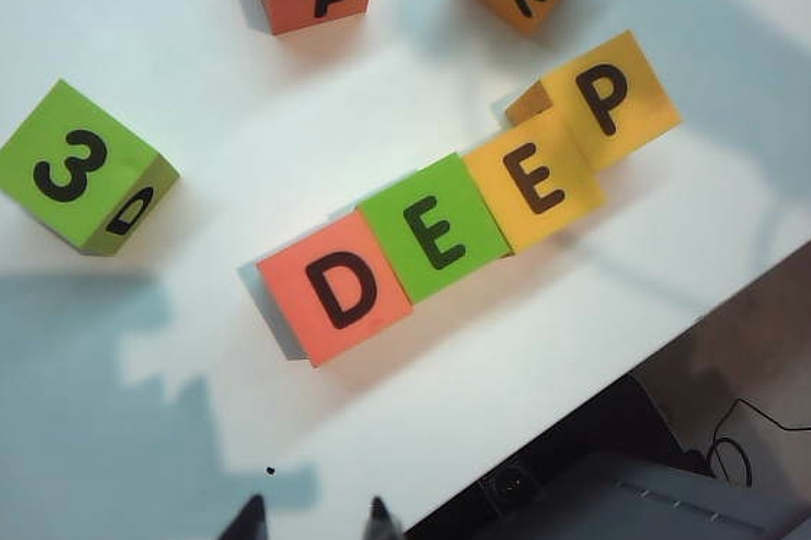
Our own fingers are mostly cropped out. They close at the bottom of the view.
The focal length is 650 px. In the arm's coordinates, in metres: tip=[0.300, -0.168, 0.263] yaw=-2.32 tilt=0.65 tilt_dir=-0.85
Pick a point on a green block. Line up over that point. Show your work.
Green block: at (437, 233)
Where the gripper would land: (321, 401)
Error right in the image ≈ 0.047 m
Error up in the image ≈ 0.077 m
Image right, in the arm's axes = (cos(yaw), sin(yaw)) = (cos(-2.32), sin(-2.32)) = (-0.681, -0.732)
Image up, in the arm's axes = (-sin(yaw), cos(yaw)) = (0.732, -0.681)
Move = error right × image right + error up × image up = 0.047 × (-0.681, -0.732) + 0.077 × (0.732, -0.681) = (0.024, -0.087) m
Target = tip + move = (0.300, -0.168) + (0.024, -0.087) = (0.324, -0.255) m
Distance to move = √(0.024² + (-0.087)²) = 0.090 m
Lined up before the move (within 0.02 m)? 0.090 ≥ 0.02, so no
